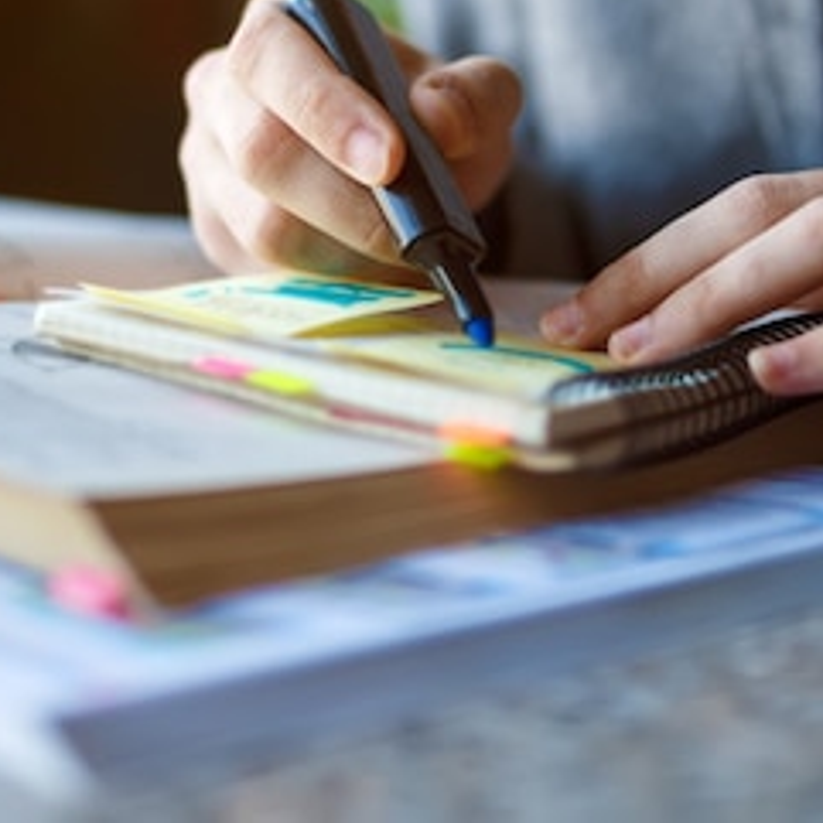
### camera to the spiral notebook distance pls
Approximately 751 millimetres.

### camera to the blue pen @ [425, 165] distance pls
Approximately 876 millimetres.

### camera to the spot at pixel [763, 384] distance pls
Approximately 771 millimetres.

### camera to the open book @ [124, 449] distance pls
Approximately 687 millimetres.

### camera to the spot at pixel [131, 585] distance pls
Approximately 623 millimetres.

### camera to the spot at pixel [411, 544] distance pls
Approximately 672 millimetres.

